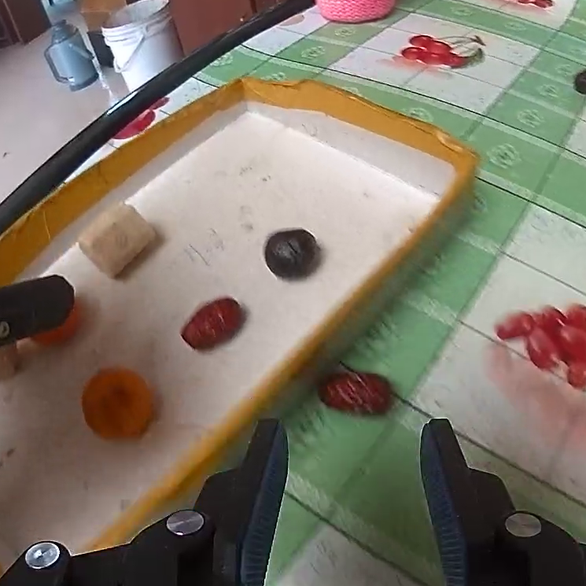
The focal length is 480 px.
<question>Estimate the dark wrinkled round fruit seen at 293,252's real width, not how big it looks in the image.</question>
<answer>About 2.7 cm.</answer>
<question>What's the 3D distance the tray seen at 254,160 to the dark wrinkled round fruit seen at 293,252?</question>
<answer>About 9.9 cm.</answer>
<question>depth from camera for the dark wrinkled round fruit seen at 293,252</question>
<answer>About 22.6 cm.</answer>
